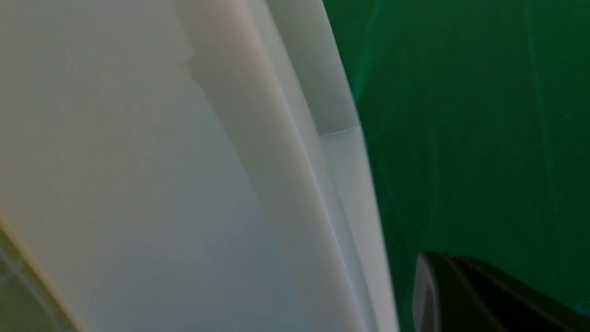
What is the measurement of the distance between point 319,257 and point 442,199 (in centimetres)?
62.8

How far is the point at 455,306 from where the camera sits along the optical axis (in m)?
0.09

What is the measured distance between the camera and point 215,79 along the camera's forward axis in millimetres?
97

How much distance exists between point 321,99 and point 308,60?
59mm

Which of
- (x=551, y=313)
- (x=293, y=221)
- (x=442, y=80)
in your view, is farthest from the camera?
(x=442, y=80)

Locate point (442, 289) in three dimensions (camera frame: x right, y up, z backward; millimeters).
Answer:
(32, -26, -93)

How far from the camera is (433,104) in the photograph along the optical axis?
0.63 metres

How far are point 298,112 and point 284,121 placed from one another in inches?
0.47

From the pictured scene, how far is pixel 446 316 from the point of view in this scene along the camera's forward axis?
8.3cm

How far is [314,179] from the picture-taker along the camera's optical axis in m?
0.11

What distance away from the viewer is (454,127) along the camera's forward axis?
2.074ft

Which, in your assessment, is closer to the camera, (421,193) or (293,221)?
(293,221)

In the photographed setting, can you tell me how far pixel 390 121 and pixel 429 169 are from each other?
0.347 feet

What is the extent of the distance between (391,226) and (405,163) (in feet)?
0.45

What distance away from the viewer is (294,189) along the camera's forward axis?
0.360 feet

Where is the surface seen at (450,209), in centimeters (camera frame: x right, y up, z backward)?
(26.2, -6.5, -71.2)

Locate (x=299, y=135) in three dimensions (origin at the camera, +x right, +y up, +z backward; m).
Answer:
(0.001, 0.009, -0.108)

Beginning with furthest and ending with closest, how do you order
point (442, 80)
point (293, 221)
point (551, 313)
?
1. point (442, 80)
2. point (293, 221)
3. point (551, 313)

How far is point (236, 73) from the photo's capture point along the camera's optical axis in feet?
0.32

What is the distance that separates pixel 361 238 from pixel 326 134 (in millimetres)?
259

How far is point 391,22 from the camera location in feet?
1.92

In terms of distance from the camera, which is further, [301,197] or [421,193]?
[421,193]

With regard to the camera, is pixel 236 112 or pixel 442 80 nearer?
pixel 236 112
